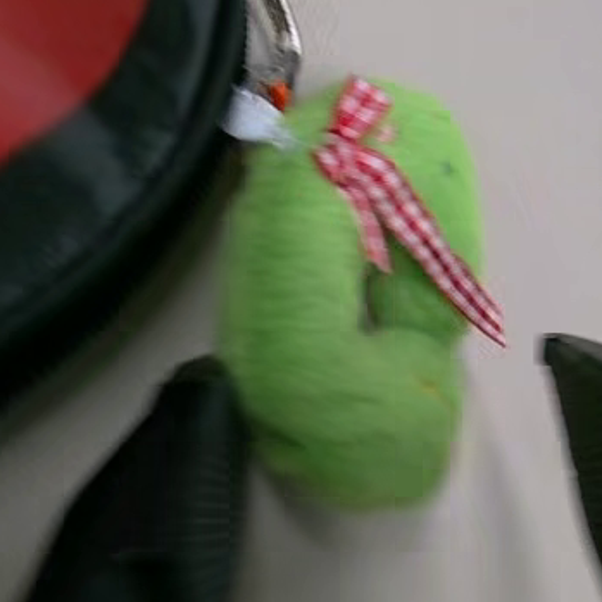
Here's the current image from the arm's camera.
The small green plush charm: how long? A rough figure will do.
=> 7 centimeters or so.
